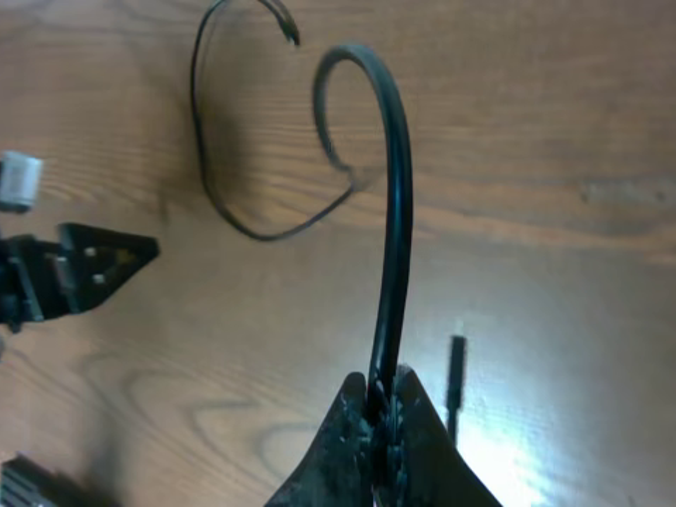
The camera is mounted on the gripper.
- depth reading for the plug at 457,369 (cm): 35.1
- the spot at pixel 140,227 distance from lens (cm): 55.6
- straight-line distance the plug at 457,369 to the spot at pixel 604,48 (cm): 25.2
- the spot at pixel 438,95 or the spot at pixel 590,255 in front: spot at pixel 590,255
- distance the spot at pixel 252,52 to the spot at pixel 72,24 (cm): 34.0
